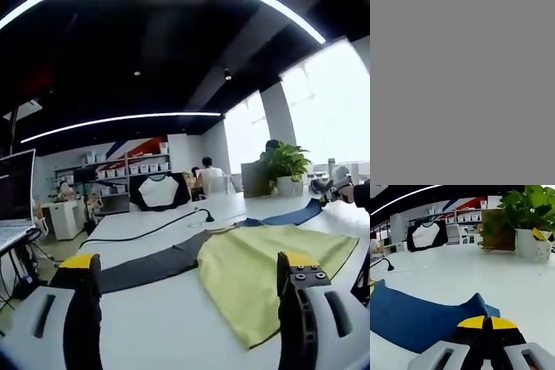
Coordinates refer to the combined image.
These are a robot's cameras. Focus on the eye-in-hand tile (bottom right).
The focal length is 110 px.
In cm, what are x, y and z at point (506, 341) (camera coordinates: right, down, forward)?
(2.6, 4.4, 6.0)

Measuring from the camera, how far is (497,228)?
55.6cm

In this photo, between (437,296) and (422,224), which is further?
(422,224)

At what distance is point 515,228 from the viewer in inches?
15.99

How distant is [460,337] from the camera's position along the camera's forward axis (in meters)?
0.07

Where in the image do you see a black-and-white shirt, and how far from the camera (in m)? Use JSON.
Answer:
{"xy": [427, 234], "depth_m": 1.022}

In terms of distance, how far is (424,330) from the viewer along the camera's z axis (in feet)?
0.49

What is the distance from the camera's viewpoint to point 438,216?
15.409 feet

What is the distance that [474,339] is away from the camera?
0.223 feet

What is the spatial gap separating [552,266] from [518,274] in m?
0.17

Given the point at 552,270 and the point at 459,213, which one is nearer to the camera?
the point at 552,270

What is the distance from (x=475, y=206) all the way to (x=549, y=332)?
17.467 ft

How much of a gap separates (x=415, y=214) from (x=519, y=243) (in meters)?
6.19

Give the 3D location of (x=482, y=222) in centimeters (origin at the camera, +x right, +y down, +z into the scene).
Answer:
(11.6, -34.5, 61.4)

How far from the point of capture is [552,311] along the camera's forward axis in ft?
0.43

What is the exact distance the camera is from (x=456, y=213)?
174.90 inches

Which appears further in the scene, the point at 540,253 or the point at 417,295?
the point at 540,253

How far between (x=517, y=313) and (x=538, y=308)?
4.2cm
